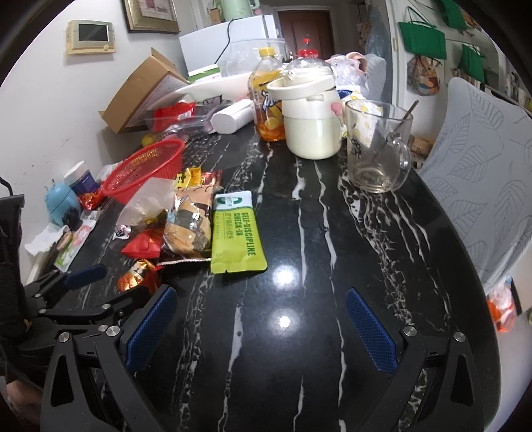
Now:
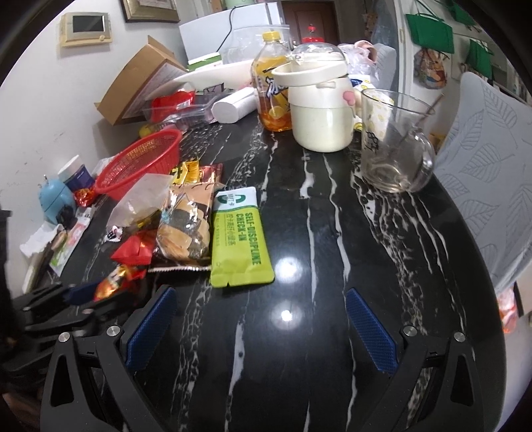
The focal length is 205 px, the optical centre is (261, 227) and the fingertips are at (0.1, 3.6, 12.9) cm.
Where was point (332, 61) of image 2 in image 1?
[320, 76]
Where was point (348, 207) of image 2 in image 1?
[336, 209]
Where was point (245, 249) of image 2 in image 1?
[242, 242]
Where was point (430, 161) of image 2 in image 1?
[406, 161]
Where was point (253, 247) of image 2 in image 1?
[249, 241]
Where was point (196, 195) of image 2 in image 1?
[197, 197]
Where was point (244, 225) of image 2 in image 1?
[241, 222]
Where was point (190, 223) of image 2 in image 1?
[193, 221]
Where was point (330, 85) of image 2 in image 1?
[319, 98]
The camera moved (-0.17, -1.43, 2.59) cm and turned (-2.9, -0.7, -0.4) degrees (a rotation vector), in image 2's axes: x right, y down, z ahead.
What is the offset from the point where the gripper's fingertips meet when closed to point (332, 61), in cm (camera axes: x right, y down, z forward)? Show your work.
Match in image 1: (320, 76)
Lens distortion: too large to triangulate
Estimated depth: about 17.7 cm
Right of the camera: about 8.5 cm
Down from the camera: about -20.0 cm
Offset = (right, down, depth) - fingertips = (8.5, -20.0, 17.7) - (0.1, 3.6, 12.9) = (8.4, -23.6, 4.8) cm
If I closed now, would that point be between the fingertips? no
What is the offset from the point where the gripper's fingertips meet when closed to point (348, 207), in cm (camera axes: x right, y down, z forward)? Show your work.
Match in image 1: (336, 209)
Lens distortion: too large to triangulate
Estimated depth: about 20.7 cm
Right of the camera: about 9.3 cm
Down from the camera: about -2.1 cm
Offset = (right, down, depth) - fingertips = (9.3, -2.1, 20.7) - (0.1, 3.6, 12.9) = (9.2, -5.7, 7.8) cm
If I closed now, would that point be between the fingertips? no
